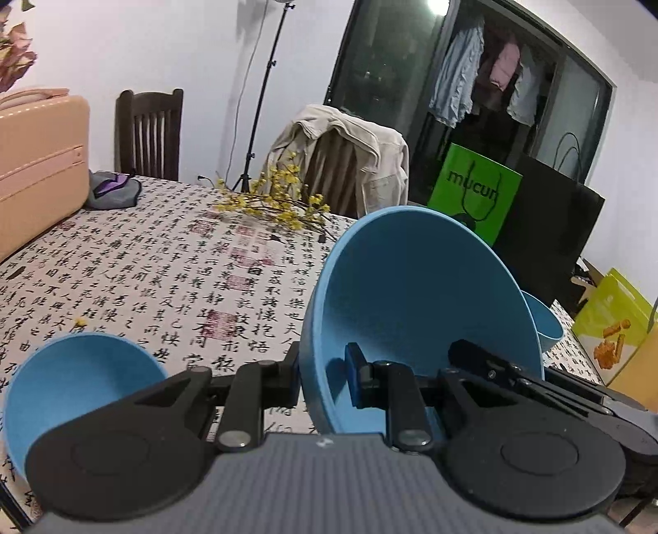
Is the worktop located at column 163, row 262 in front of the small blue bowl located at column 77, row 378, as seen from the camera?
no
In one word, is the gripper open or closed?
Open
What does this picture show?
A black gripper reaches over a table with a patterned cloth, blue bowls and a tan case, with chairs, bags and hanging clothes in the background.
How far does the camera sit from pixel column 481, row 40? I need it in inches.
About 75.2 in.
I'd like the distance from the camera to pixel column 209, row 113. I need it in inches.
It's about 57.4 in away.
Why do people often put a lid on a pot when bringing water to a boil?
The lid traps heat, so the water boils sooner.
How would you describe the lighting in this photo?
Bright and fairly even
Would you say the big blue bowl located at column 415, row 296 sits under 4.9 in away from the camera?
no
